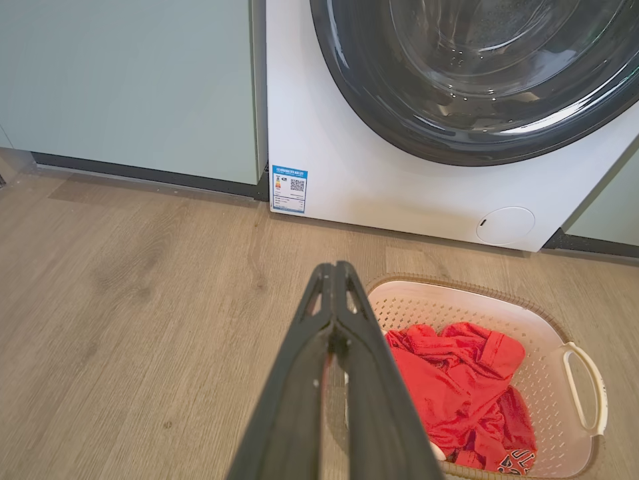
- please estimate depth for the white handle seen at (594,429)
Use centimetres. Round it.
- 35 cm
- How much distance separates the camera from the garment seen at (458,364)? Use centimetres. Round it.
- 47 cm
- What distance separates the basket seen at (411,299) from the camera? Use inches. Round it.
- 19 in
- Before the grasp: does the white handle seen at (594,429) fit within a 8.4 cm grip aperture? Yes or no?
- Yes
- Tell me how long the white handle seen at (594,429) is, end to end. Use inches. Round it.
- 4 in
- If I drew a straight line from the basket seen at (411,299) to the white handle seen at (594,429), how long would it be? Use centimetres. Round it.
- 26 cm
